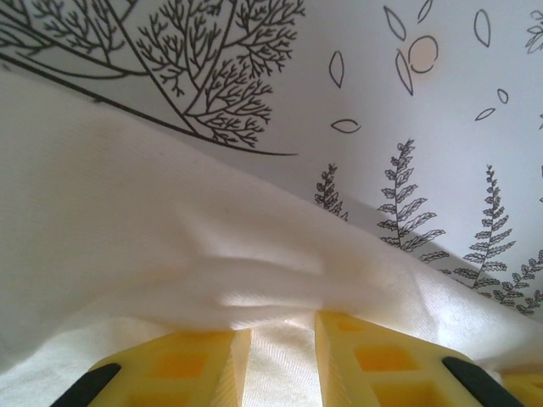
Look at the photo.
Estimate the distance from the camera to pixel column 163, row 326. Give it in cm.
7.9 cm
Would you say pixel column 139, row 189 lies more than 10 cm from where the camera is?
No
Report the depth value at pixel column 489, row 69. Give it in cm.
7.5 cm
Tell me how far into the scene pixel column 56, row 365 sits, measured from the camera. Give it in cm.
8.1 cm
Along the viewing direction, how far away is pixel column 379, row 354, in cm?
7.0 cm
